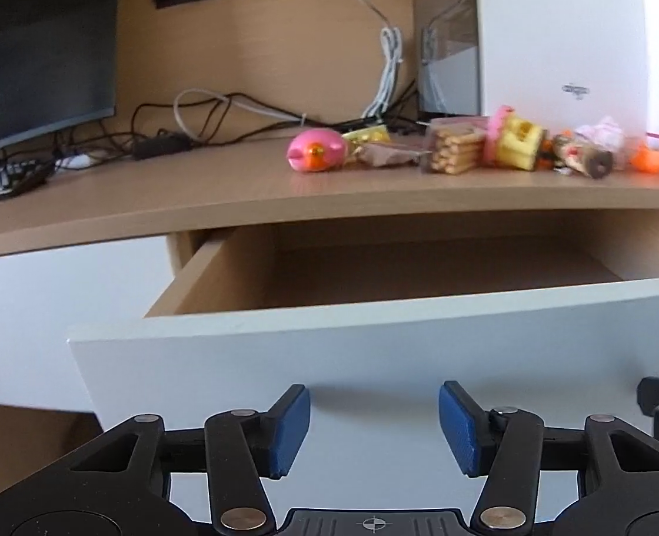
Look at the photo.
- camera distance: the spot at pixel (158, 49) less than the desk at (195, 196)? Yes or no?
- no
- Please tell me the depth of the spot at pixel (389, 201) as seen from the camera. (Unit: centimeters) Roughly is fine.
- 29 centimeters
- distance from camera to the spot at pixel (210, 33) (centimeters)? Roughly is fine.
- 76 centimeters
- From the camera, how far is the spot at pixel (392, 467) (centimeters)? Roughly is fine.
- 15 centimeters
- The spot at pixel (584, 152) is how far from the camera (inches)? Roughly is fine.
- 12 inches
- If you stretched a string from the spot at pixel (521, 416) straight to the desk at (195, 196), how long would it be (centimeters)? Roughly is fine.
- 29 centimeters
